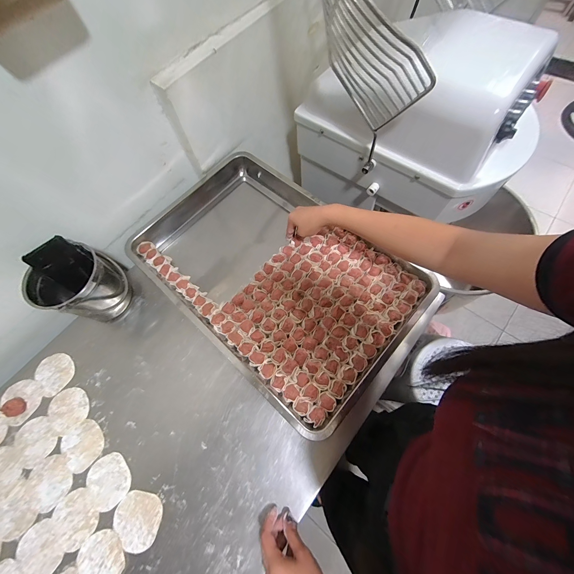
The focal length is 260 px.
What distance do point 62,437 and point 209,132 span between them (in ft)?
2.290

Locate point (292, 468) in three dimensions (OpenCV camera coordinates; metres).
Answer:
(0.010, 0.313, 0.447)

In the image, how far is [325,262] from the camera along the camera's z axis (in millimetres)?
555

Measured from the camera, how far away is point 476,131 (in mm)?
482

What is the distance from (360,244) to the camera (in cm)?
55.8

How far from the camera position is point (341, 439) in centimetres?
47.4

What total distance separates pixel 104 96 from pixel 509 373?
66.4 cm

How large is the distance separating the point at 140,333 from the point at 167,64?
52.9 cm

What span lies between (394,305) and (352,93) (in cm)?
43.0

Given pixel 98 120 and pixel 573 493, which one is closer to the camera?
pixel 573 493

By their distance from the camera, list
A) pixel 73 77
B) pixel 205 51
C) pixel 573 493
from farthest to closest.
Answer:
pixel 205 51
pixel 73 77
pixel 573 493

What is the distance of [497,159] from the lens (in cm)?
58.9

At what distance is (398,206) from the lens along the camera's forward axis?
0.693 metres

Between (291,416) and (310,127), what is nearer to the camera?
(291,416)

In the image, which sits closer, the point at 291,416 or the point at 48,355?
the point at 291,416

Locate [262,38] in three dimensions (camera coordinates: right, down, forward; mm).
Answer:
(-53, -548, 570)

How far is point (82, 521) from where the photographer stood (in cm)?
43.7

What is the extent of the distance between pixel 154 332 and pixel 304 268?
352 mm

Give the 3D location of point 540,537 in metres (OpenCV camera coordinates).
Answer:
(0.133, 0.131, 0.136)

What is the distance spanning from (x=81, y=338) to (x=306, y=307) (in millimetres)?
488

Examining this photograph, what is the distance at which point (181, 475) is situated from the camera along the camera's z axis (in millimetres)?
456

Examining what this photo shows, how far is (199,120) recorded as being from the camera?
0.572m

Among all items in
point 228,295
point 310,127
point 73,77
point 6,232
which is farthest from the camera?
point 228,295
